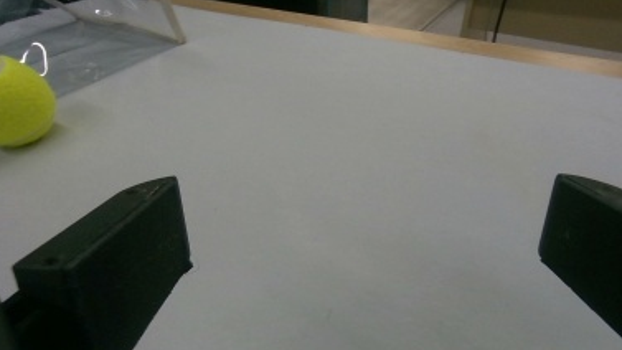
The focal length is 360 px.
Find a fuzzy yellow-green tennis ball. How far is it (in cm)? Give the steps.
Location: (20, 94)
Endpoints: (22, 65), (22, 144)
Apparent size = 144 - 65 = 79 px
Actual size ~ 5.8 cm
Distance from the camera = focal length * actual size / apparent size = 360 * 5.8 / 79 = 26.4 cm
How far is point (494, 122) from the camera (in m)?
0.286
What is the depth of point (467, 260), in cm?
19.1
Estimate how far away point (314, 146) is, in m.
0.273
